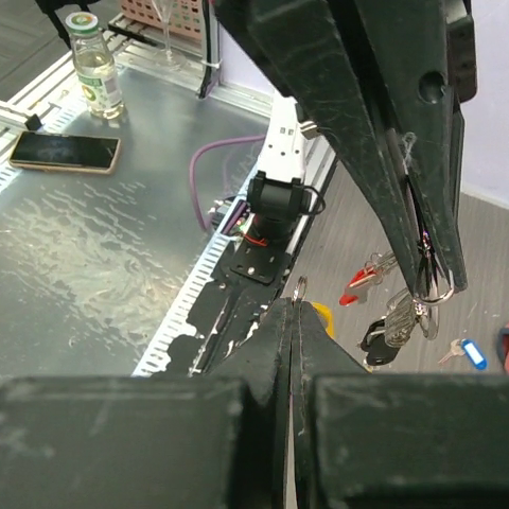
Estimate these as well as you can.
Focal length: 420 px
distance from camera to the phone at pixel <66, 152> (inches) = 27
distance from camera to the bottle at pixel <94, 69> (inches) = 27
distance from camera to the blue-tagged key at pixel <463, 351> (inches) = 25
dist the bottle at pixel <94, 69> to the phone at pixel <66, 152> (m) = 0.14
